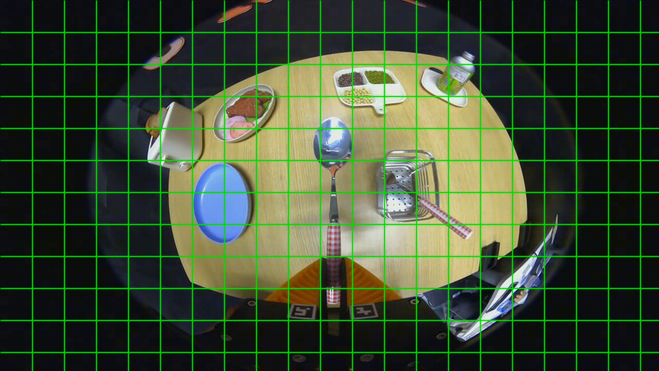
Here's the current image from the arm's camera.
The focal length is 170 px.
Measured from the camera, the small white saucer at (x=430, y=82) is 30.5 cm away.
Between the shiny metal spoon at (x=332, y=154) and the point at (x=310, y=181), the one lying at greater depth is the point at (x=310, y=181).
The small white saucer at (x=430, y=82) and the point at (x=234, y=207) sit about 62.0 cm from each other.
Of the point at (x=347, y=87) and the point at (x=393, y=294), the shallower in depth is the point at (x=393, y=294).
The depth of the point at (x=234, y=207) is 33.6 cm.
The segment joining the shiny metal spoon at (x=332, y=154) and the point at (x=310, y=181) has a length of 16.7 cm.
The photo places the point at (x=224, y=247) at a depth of 34.1 cm.
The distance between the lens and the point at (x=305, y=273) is 10.9 cm.
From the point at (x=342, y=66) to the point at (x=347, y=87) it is 13.4 cm.
